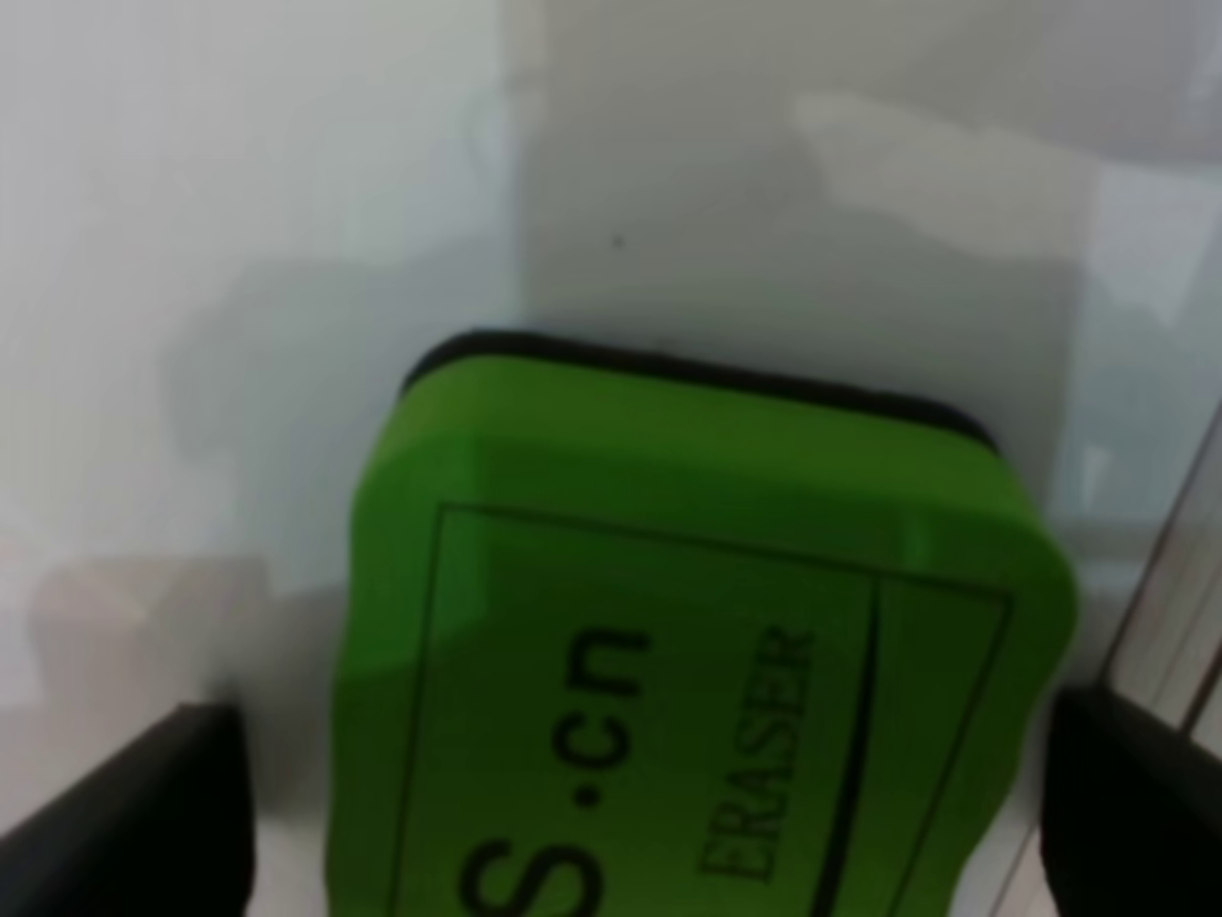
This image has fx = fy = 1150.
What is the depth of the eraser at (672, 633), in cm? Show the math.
Physical size: about 5.6 cm
Edges: (348, 620), (1063, 650)
Size in the image = sqrt((1063 - 348)^2 + (650 - 620)^2) = 716 px
Distance from the camera = focal length * physical size / size in the image = 1150 * 5.6 / 716 = 9.0 cm
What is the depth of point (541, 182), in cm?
9.4
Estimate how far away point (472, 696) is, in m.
0.093
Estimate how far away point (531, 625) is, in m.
0.089
